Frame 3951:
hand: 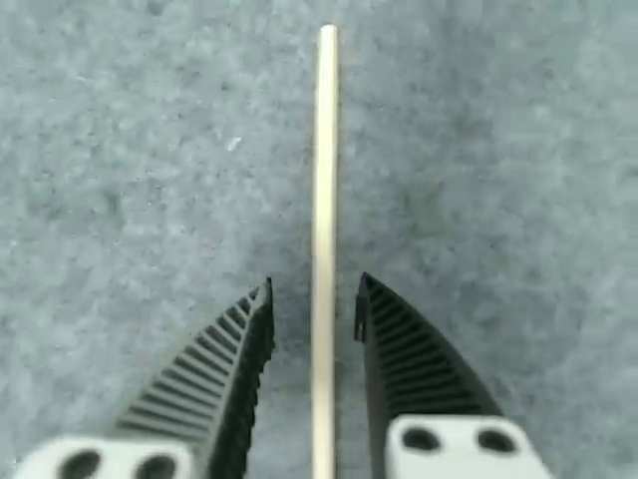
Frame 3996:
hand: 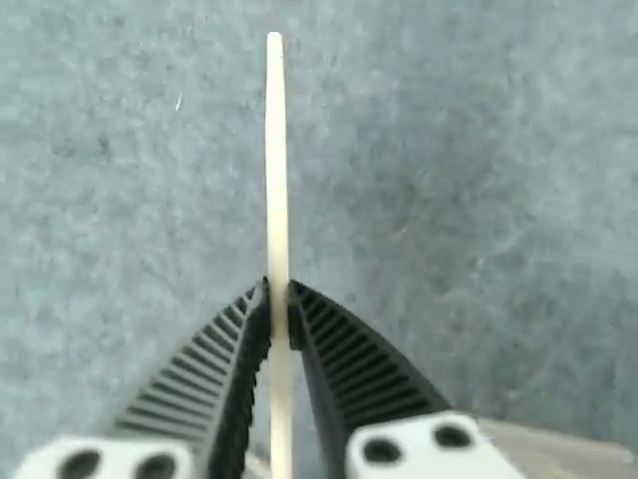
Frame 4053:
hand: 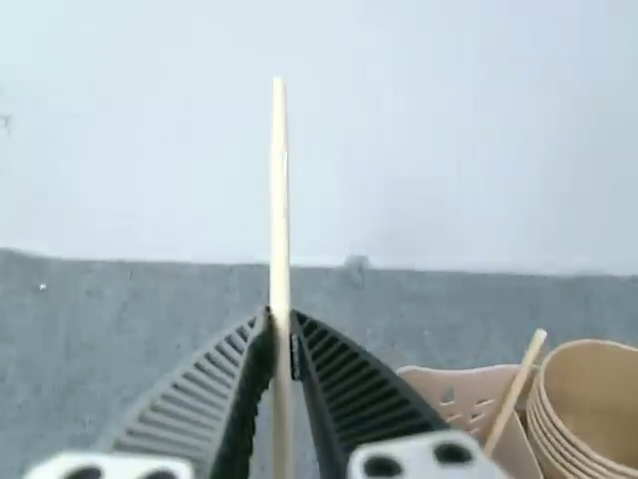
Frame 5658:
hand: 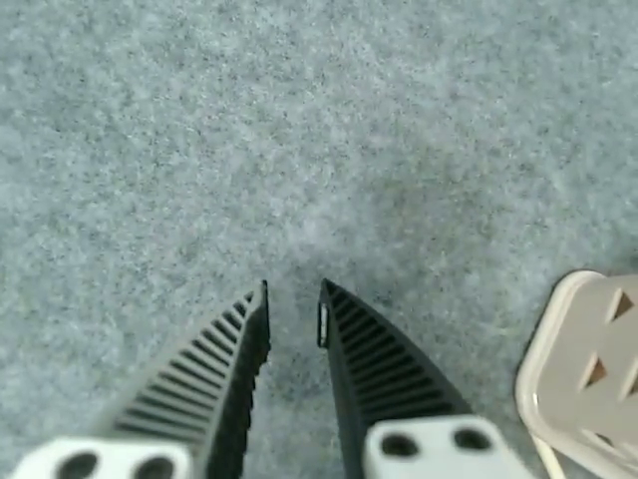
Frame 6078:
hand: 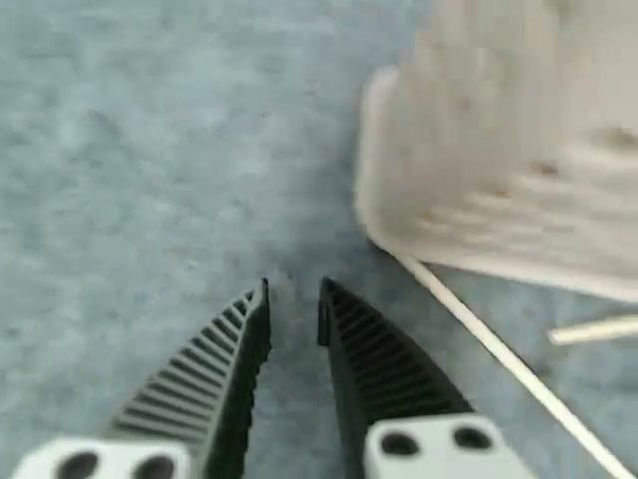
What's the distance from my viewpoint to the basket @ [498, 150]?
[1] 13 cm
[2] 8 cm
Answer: 2
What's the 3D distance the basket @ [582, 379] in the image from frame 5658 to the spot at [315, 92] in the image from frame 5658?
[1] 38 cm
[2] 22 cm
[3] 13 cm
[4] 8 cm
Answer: 3
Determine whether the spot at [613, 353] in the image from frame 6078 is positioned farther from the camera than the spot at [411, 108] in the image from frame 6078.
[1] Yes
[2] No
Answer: 1
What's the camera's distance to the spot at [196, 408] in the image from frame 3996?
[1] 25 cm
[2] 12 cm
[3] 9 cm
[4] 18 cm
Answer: 3
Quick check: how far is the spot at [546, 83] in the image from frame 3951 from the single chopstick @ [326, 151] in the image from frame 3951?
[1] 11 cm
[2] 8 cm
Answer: 2
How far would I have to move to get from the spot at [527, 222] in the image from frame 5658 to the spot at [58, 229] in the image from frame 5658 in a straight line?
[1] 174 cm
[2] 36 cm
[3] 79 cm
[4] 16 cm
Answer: 4
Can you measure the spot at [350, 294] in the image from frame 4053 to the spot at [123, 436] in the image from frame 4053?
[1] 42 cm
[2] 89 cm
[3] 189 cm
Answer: 1
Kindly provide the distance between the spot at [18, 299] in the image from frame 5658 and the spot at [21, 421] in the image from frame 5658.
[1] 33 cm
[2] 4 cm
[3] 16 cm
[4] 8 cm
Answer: 2
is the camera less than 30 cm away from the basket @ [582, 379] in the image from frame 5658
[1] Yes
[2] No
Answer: 1
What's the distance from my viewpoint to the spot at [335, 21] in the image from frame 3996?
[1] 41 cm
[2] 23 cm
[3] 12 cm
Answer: 2
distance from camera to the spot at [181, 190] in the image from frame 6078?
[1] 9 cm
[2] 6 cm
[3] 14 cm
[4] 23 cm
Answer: 3
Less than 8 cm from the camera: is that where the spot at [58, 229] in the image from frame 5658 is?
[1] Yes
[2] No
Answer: 2
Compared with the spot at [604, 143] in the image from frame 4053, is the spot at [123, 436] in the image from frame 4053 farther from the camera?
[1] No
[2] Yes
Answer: 1
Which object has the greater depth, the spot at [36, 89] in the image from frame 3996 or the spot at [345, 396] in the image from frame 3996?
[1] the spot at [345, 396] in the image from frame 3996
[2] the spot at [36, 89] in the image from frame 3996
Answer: 2
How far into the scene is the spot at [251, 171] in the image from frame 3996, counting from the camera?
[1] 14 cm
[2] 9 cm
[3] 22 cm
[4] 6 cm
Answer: 3
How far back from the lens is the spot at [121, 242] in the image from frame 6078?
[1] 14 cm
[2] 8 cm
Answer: 1
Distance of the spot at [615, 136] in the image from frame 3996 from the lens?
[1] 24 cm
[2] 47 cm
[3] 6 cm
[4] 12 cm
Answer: 1
